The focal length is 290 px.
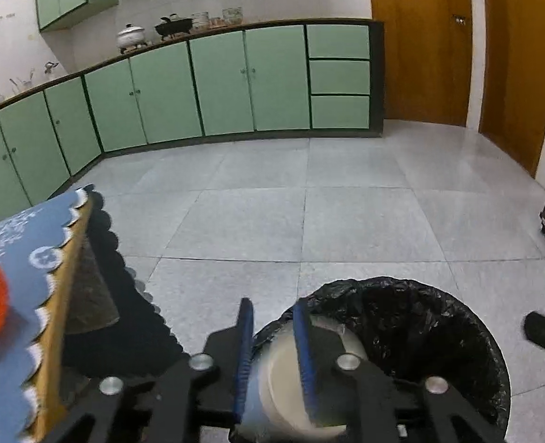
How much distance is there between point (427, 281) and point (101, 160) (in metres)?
2.41

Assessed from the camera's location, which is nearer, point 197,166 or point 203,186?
point 203,186

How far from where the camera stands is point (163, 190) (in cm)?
143.4

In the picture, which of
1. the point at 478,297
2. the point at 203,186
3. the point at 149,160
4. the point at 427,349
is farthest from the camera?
the point at 149,160

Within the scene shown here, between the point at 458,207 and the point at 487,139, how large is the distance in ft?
4.44

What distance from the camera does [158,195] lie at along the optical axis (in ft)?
4.58

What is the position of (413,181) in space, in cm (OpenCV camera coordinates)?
(67.6, -20.1, 128.2)

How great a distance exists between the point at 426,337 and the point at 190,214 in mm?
1040

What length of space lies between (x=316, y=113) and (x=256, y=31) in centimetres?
64.8

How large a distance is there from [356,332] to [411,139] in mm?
1784

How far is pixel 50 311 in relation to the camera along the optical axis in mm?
163

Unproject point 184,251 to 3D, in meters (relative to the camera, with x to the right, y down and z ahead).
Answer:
(-0.315, 0.106, 1.001)

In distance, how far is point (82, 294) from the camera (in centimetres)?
36.7

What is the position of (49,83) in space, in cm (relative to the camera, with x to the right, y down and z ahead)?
(-152.7, -98.0, 138.7)

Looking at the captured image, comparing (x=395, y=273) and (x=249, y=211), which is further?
(x=249, y=211)

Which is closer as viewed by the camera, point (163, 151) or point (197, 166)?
point (197, 166)

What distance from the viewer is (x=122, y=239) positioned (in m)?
1.11

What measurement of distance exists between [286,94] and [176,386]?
1.84 m

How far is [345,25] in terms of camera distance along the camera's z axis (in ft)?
4.55

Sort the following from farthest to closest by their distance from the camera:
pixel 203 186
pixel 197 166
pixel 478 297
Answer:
pixel 197 166 → pixel 203 186 → pixel 478 297

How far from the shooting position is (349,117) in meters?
1.73

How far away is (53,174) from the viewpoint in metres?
1.55

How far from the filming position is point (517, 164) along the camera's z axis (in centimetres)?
143.8
